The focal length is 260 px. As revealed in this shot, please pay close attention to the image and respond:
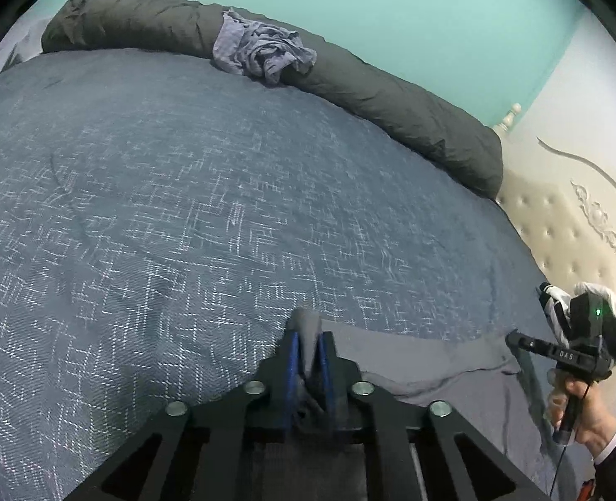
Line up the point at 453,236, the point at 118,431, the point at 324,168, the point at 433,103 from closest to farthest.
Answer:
the point at 118,431 → the point at 324,168 → the point at 453,236 → the point at 433,103

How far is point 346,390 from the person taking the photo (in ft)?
0.251

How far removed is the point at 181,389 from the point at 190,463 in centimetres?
4.9

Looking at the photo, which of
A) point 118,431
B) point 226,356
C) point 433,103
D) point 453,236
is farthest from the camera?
point 433,103

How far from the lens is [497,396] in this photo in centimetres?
18.2

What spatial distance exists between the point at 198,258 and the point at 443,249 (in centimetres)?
33.2

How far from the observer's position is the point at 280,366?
91 millimetres

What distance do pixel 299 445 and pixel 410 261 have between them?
8.67 inches

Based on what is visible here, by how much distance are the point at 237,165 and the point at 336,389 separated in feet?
0.688

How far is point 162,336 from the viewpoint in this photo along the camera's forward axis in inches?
3.96

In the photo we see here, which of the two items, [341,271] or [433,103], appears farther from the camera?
[433,103]

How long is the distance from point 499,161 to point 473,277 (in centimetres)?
85.0

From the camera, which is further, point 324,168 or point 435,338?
point 324,168

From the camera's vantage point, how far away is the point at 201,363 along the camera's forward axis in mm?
102

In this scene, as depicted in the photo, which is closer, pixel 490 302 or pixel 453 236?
pixel 490 302

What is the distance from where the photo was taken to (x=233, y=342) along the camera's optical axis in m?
0.118

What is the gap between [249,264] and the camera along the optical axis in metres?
0.157

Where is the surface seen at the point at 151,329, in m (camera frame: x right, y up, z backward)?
(-0.073, -0.035, -0.099)

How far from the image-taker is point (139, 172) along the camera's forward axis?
0.162m

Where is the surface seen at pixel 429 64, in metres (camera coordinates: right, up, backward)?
(0.514, 0.812, -0.794)

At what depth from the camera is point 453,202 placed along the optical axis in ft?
1.987

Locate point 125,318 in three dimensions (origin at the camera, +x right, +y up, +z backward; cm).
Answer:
(-8.6, -3.0, -9.5)

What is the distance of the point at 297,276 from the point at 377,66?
40.84 inches
